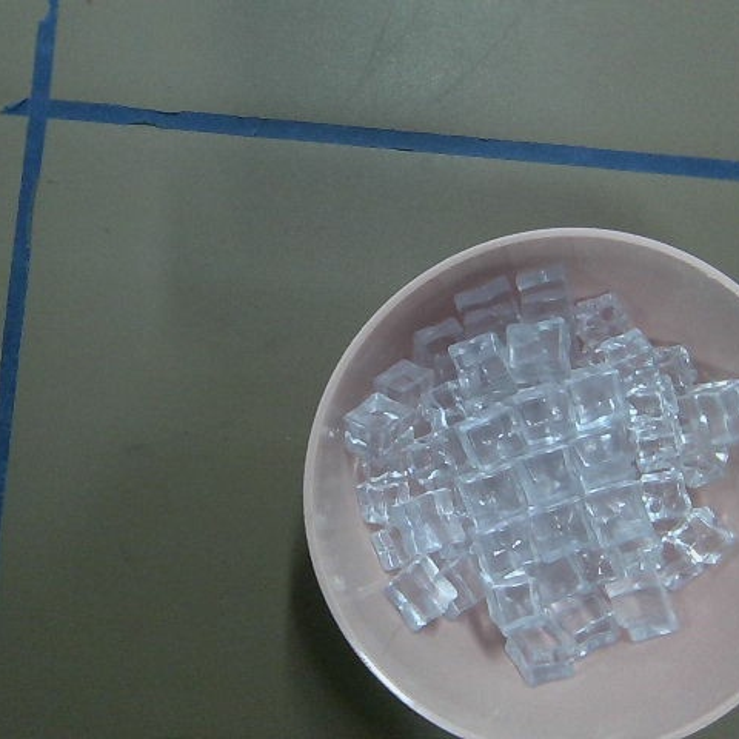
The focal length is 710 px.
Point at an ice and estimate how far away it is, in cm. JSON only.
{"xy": [417, 591], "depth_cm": 32.0}
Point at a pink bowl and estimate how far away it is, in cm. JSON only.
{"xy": [667, 685], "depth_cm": 29.1}
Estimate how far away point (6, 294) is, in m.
0.37
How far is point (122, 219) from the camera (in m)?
0.37
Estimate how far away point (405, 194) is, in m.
0.37
